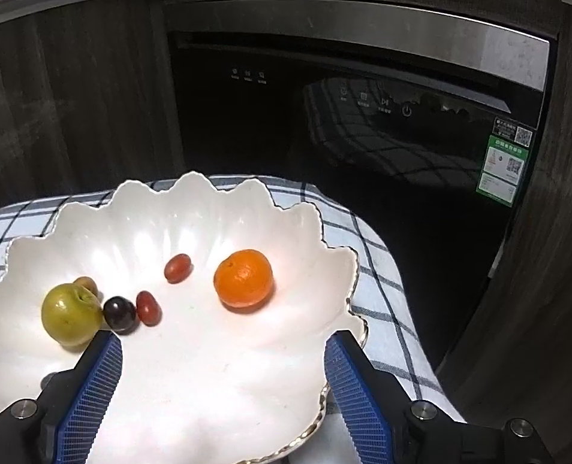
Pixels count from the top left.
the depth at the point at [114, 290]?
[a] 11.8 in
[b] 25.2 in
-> a
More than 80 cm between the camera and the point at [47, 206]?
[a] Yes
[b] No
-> b
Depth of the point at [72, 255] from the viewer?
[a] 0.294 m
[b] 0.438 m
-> a
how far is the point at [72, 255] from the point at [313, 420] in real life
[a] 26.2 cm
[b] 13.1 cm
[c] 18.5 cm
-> a
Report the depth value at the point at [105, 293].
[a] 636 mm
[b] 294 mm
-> b
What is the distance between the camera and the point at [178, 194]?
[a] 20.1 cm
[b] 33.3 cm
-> b
